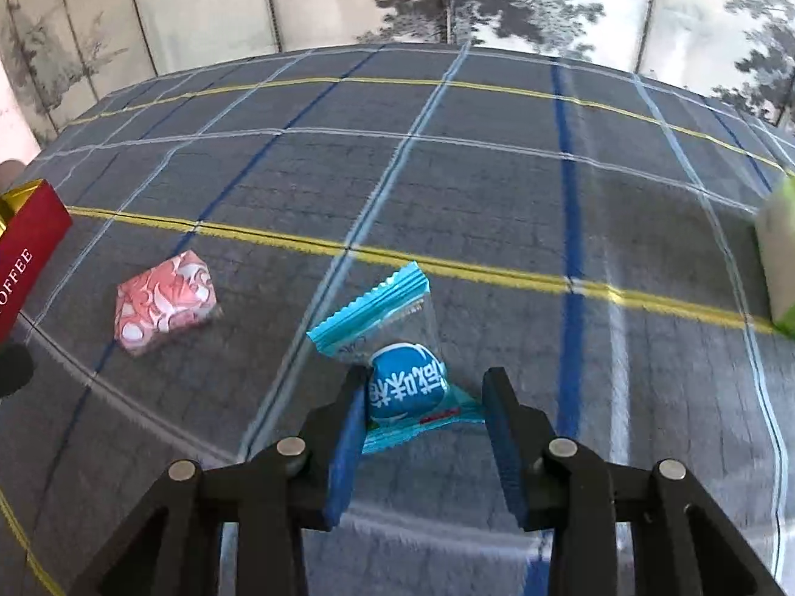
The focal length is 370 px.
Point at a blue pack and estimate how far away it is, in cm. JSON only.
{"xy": [387, 329], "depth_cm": 11.5}
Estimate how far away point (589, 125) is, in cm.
25.6
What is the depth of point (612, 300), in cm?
15.0
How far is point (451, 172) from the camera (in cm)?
21.2
